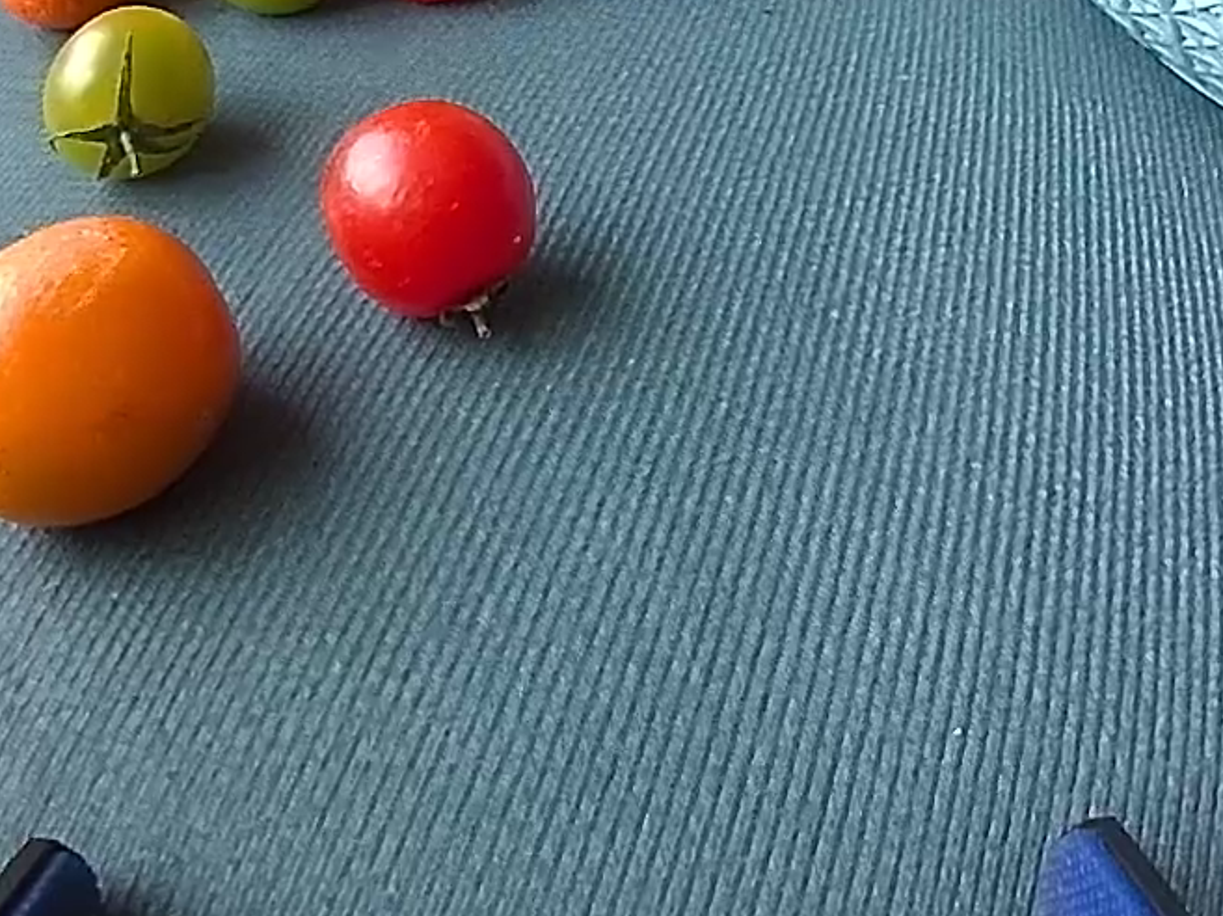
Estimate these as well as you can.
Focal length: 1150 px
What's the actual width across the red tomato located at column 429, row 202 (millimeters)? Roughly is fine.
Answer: 29 mm
